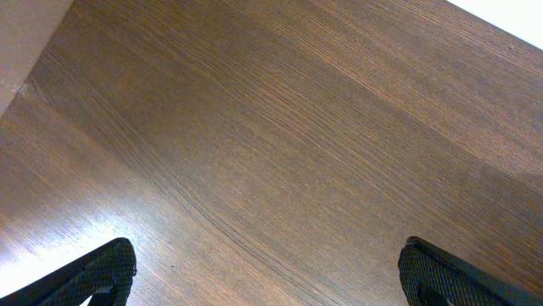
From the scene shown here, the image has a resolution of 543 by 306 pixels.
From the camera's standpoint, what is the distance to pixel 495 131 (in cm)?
33.6

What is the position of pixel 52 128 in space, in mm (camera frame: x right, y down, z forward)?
(-340, -39, 420)

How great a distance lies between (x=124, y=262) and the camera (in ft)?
0.291

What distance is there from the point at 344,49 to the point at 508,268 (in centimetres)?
33.5

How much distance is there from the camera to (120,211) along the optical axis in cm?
39.6

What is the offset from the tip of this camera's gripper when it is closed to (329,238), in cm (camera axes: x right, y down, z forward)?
(7.4, 7.5, 26.0)

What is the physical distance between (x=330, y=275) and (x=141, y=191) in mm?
285

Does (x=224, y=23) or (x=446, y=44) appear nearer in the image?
(x=446, y=44)

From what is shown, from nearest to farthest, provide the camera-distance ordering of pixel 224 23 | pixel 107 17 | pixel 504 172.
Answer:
pixel 504 172
pixel 224 23
pixel 107 17

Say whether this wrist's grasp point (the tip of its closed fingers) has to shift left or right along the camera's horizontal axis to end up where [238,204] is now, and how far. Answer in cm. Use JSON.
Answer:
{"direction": "left", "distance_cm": 4.5}

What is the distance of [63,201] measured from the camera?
410mm

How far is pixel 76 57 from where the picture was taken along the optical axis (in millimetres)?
421

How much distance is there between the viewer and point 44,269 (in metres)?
0.407

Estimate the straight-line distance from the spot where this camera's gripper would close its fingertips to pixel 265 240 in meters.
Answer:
0.283

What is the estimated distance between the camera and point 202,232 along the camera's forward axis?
37.8cm

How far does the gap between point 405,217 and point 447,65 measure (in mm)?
200

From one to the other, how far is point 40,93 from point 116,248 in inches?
18.94

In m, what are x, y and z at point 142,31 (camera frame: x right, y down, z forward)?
(-0.196, -0.184, 0.409)

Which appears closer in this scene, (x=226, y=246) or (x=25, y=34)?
(x=226, y=246)

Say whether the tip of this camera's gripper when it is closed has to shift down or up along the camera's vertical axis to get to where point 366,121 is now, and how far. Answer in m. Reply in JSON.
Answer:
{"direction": "up", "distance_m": 0.076}

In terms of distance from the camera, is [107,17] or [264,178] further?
[107,17]

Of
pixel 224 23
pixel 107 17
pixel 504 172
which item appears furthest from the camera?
pixel 107 17

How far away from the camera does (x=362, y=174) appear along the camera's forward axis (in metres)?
0.354

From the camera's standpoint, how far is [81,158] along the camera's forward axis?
0.410 metres

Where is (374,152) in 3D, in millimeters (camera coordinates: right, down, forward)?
(131, -2, 354)

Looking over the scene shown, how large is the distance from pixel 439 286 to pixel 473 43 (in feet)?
1.258

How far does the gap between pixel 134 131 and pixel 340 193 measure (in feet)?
1.001
